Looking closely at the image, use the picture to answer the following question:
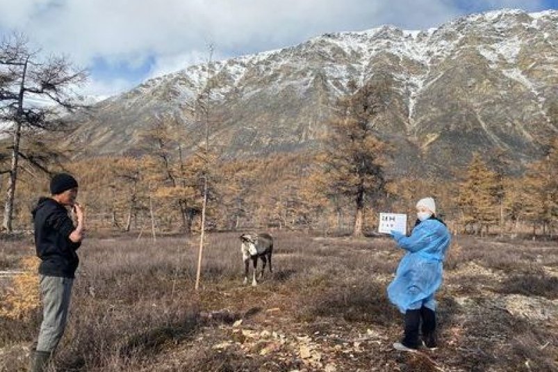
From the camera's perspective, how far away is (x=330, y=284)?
11.5 m

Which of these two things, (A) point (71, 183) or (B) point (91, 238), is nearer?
(A) point (71, 183)

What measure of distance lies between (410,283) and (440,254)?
58cm

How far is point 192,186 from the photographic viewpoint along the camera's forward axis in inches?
1609

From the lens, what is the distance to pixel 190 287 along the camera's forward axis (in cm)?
1076

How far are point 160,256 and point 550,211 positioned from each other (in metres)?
43.2

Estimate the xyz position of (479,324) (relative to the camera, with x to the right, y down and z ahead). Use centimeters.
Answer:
(328, 226, 841)

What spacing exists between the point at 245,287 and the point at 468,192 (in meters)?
50.5

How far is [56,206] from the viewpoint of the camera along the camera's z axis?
495cm

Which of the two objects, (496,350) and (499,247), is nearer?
(496,350)

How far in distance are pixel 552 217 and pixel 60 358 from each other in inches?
1979

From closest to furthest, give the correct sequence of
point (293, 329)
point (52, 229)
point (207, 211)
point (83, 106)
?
point (52, 229)
point (293, 329)
point (83, 106)
point (207, 211)

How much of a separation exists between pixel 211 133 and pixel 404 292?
6884 mm

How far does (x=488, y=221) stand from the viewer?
5612 cm

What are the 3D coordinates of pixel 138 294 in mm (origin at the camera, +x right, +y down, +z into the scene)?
(-2480, 1915, 9102)

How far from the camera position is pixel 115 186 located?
2359 inches

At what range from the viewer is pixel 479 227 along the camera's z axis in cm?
6381

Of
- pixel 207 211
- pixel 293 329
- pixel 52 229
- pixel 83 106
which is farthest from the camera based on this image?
pixel 207 211

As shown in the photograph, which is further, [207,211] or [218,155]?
[207,211]

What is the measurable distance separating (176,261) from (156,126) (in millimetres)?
28338

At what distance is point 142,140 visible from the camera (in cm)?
4144

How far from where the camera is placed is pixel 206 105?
11977mm

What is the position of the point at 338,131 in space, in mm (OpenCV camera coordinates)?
(4196, -3900, 36594)
